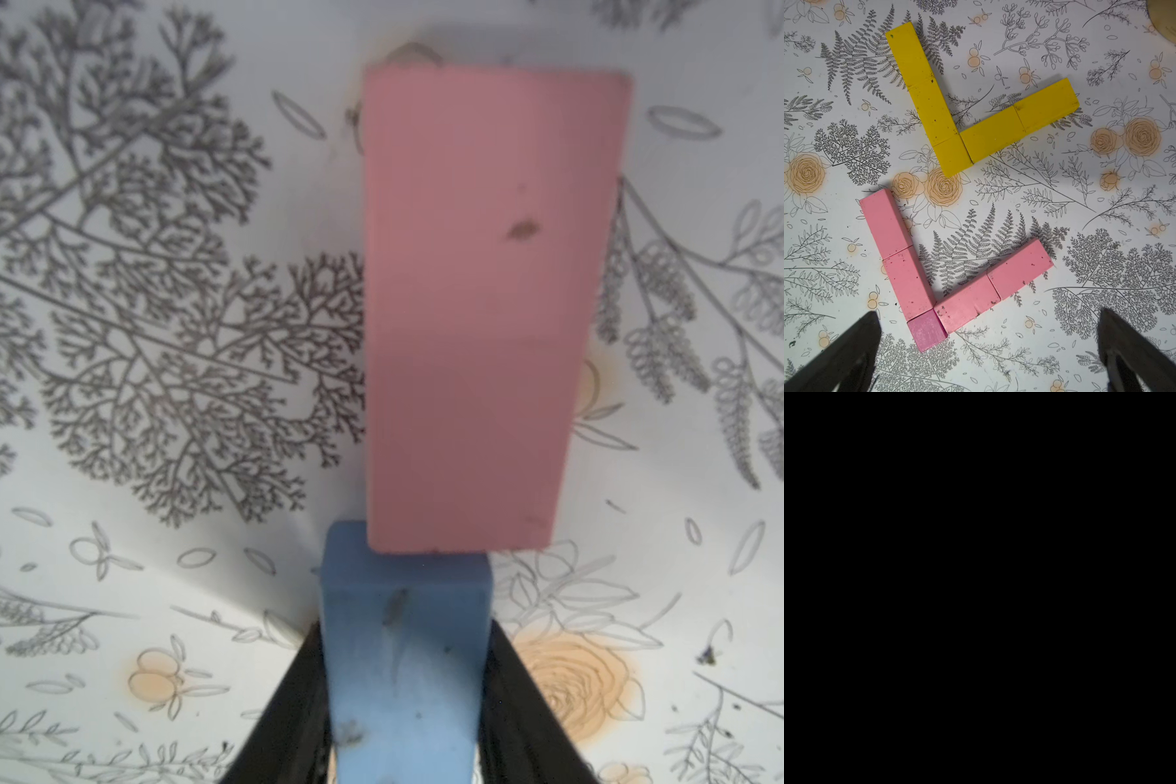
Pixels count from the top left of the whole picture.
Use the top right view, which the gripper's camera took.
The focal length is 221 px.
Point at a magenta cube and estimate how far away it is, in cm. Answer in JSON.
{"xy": [927, 331], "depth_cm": 21.6}
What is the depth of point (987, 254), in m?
0.233
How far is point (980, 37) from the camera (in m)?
0.242
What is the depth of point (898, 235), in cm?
22.0
